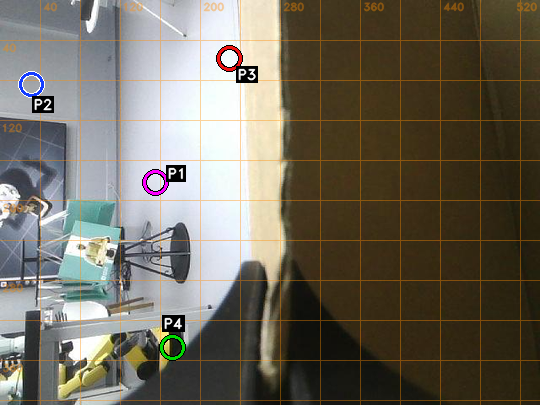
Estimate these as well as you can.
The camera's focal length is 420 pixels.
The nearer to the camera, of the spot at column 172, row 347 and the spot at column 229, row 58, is the spot at column 229, row 58.
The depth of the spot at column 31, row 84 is 3.93 m.
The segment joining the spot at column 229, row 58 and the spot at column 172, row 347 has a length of 2.16 m.
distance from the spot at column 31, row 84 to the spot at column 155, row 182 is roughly 1.60 m
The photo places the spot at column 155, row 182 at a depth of 3.53 m.
